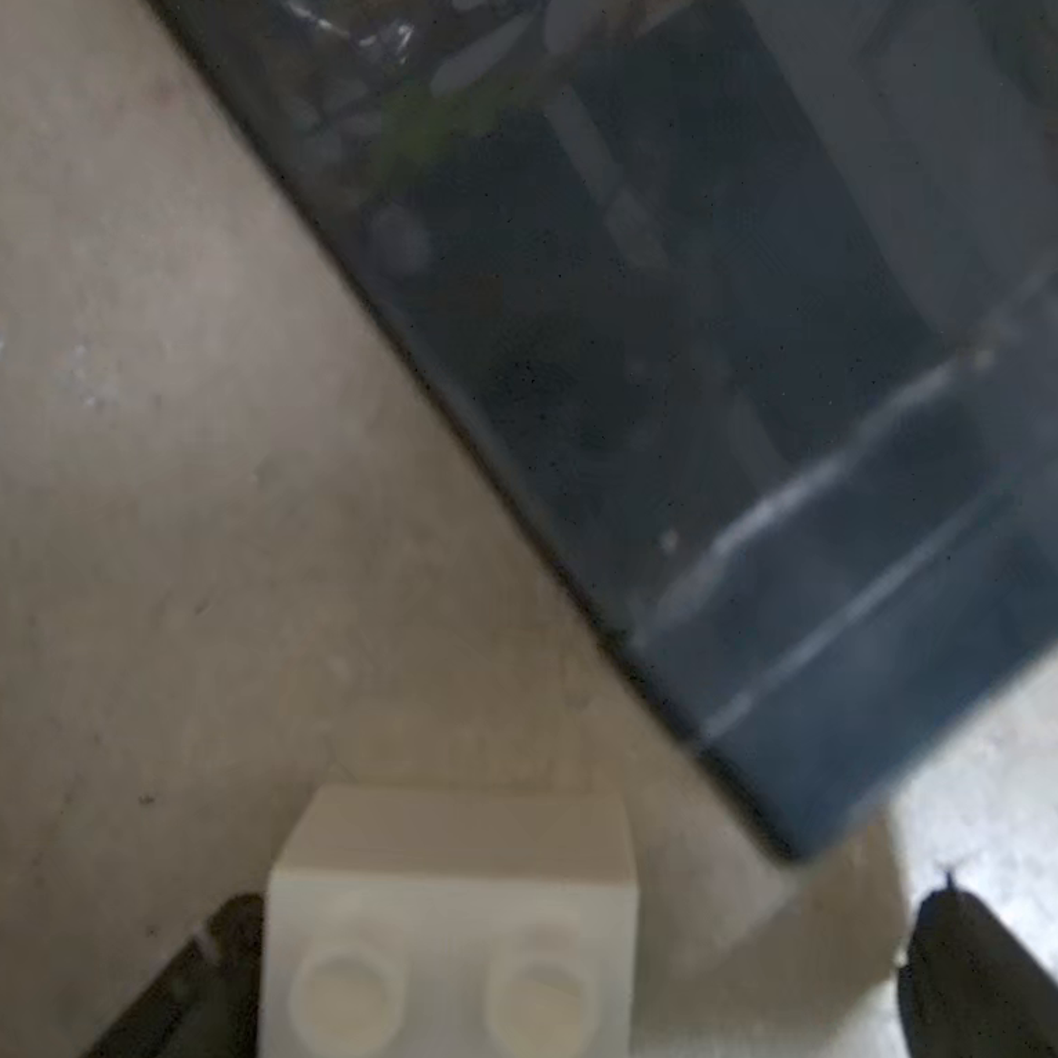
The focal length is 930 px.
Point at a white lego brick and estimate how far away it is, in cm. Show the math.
Position in the image: (445, 1017)
Edge pixels: (260, 1019), (625, 1039)
Apparent size = sqrt((625 - 260)**2 + (1039 - 1019)**2) = 366 px
Physical size ~ 3.1 cm
Distance from the camera = focal length * physical size / apparent size = 930 * 3.1 / 366 = 7.9 cm
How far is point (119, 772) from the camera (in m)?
0.10
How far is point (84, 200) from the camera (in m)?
0.10
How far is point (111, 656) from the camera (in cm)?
9.9
